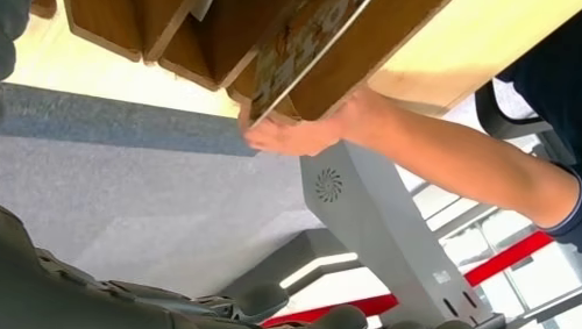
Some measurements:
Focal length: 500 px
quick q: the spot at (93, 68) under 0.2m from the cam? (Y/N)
N
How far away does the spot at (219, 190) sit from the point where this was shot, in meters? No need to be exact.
Looks like 2.21m.
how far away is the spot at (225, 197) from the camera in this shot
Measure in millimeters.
I'd say 2283mm.
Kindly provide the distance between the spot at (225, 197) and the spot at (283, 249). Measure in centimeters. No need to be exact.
My estimate is 83cm.
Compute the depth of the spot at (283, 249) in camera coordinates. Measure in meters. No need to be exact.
It's about 2.99m away.
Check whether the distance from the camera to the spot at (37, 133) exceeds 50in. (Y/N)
Y
